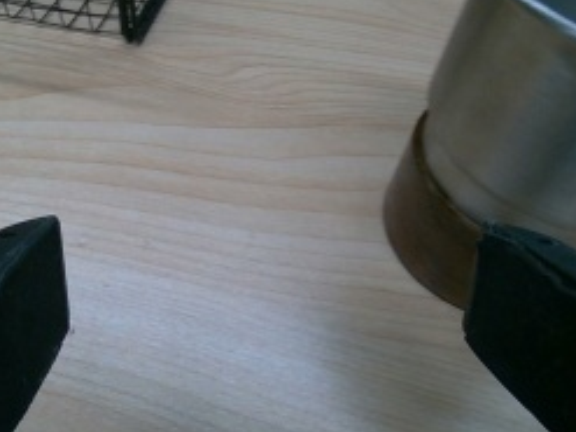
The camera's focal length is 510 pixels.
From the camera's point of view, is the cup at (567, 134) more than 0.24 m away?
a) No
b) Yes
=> a)
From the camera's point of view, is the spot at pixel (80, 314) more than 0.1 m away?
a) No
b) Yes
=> b)
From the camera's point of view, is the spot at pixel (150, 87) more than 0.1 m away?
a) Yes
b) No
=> a)
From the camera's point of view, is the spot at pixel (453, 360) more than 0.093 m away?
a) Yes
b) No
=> a)
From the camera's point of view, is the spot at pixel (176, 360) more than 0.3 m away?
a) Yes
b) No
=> b)
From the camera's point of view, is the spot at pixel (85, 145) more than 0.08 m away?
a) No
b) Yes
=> b)
